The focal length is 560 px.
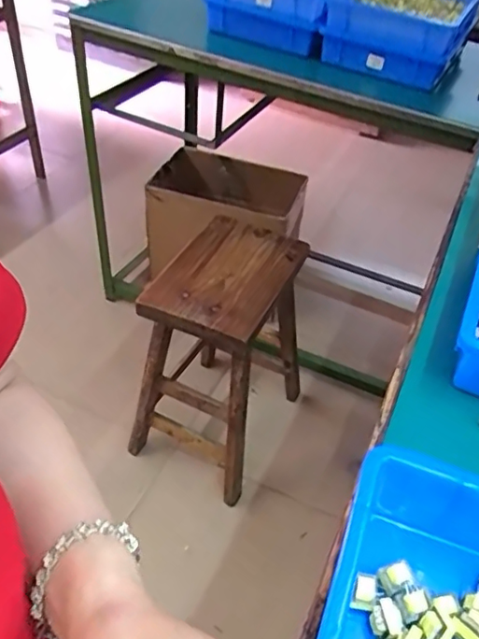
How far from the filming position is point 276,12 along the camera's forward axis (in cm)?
104.1

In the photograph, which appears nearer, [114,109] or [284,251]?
[284,251]

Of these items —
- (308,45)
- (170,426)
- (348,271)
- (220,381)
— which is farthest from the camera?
(348,271)

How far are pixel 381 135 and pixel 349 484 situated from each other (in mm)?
1623

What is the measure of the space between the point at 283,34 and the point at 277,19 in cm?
2.6

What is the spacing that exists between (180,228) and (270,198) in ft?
0.88

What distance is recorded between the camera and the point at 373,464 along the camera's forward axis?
1.096ft

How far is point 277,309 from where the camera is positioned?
3.774ft

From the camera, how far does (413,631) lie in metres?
0.30

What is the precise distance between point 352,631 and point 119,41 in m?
1.10

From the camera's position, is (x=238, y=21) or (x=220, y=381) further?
(x=220, y=381)

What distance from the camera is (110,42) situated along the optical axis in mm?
1122

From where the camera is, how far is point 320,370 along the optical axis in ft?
4.59

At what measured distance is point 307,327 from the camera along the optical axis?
164.2 centimetres

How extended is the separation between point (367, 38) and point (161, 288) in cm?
56.1

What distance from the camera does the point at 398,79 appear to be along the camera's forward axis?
3.220 ft

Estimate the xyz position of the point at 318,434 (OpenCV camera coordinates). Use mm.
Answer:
(188, 274, 1297)

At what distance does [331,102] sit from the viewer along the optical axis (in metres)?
0.99

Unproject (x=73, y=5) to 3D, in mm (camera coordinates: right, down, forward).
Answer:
(-712, -1351, 2557)

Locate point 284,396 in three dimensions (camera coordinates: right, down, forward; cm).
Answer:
(11.2, 19.3, 137.4)

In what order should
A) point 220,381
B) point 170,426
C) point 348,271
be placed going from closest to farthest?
point 170,426 → point 220,381 → point 348,271

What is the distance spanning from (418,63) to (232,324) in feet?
1.84

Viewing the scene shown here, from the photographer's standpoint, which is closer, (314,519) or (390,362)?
(314,519)
